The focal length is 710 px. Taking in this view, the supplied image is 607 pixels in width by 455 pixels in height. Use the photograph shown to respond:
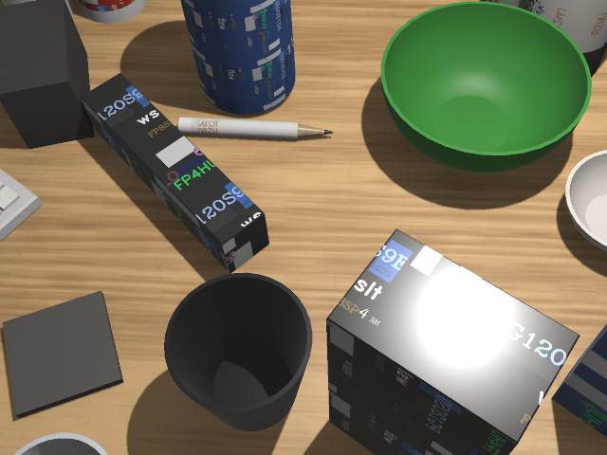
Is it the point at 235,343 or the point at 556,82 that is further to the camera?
the point at 556,82

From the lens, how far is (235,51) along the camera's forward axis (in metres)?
0.551

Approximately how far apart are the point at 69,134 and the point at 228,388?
0.879ft

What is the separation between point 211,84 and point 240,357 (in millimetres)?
234

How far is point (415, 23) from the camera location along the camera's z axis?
585mm

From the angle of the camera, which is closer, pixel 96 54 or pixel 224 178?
pixel 224 178

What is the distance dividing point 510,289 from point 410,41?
223 millimetres

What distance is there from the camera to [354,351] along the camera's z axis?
0.342 m

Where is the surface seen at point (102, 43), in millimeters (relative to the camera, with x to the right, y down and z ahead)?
(-190, -175, 675)

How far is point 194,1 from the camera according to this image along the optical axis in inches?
20.44

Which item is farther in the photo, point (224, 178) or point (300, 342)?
point (224, 178)

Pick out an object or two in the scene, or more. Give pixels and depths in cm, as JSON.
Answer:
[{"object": "block", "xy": [42, 72], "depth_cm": 56.3}, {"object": "box", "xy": [437, 357], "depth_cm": 32.0}, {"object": "tile", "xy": [61, 354], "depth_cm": 50.4}]

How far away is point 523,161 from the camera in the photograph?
1.706 ft

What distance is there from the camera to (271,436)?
0.475 meters

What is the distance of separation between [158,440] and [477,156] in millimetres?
297

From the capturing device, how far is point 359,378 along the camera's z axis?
367 millimetres

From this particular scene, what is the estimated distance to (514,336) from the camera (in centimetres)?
32.4

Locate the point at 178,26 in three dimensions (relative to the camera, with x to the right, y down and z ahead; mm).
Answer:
(-120, -194, 683)
